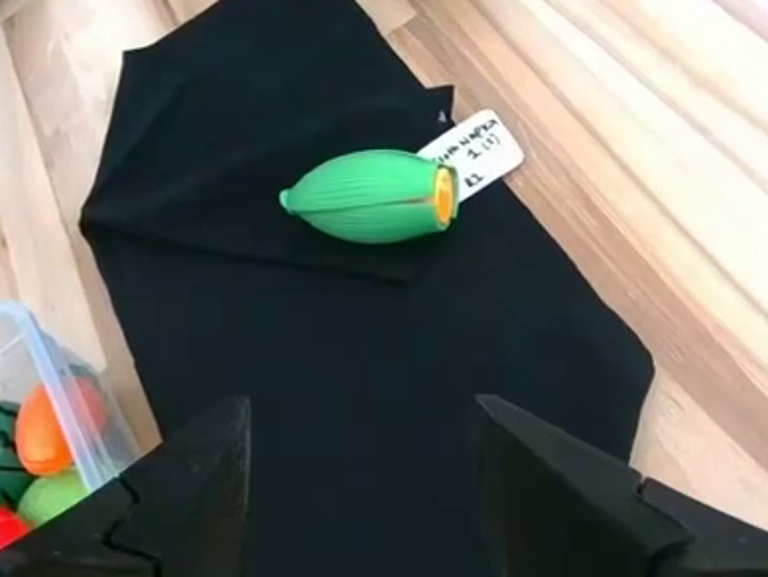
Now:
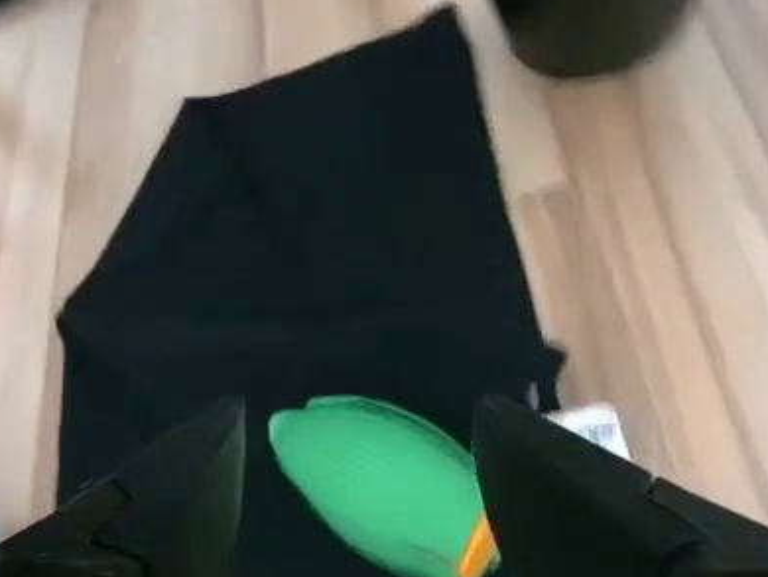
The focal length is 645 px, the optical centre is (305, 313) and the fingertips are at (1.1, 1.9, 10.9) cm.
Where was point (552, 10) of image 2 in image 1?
out of view
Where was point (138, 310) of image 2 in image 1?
[146, 190]
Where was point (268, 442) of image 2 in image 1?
[281, 207]
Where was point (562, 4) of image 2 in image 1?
out of view
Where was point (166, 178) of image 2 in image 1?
[131, 104]
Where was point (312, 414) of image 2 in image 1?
[305, 181]
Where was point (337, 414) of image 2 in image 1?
[324, 172]
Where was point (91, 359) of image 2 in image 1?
[118, 238]
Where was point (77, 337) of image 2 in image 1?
[101, 226]
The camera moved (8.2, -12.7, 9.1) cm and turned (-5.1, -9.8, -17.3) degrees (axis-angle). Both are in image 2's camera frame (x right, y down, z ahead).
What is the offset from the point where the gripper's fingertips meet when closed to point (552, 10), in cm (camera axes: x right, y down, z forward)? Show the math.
Same point in image 1: out of view, so can't triangulate
Depth ~ 25.1 cm
Right of the camera = (x - centre x) * depth / focal length = (552 - 305) * 25.1 / 645 = 9.6 cm
Down from the camera = (y - centre y) * depth / focal length = (10 - 313) * 25.1 / 645 = -11.8 cm
From the fingertips = (right, down, depth) - fingertips = (9.6, -11.8, 25.1) - (1.1, 1.9, 10.9) = (8.5, -13.7, 14.2) cm
Between the fingers? no
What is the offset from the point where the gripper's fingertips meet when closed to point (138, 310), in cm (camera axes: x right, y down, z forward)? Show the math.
Same point in image 1: (146, 190)
Lens distortion: small
Without the rotation = (146, 190) rotated by (5.1, 9.8, 17.3) degrees = (307, 108)
Disparity in y = 108 - 310 = -202 px
Pixels from centre = 108 - 313 = -205 px
Depth = (focal length * move down - pixels from centre * move ahead) / disparity = (645 * (-12.7) - (-205) * 9.1) / (-202) = (-8191.5 - (-1865.5)) / (-202) = -6326 / (-202) = 31.3 cm
Right of the camera = (x - centre x) * depth / focal length = (138 - 305) * 31.3 / 645 = -8.1 cm
Down from the camera = (y - centre y) * depth / focal length = (310 - 313) * 31.3 / 645 = -0.1 cm
From the fingertips = (right, down, depth) - fingertips = (-8.1, -0.1, 31.3) - (1.1, 1.9, 10.9) = (-9.2, -2.0, 20.4) cm
Between the fingers? no
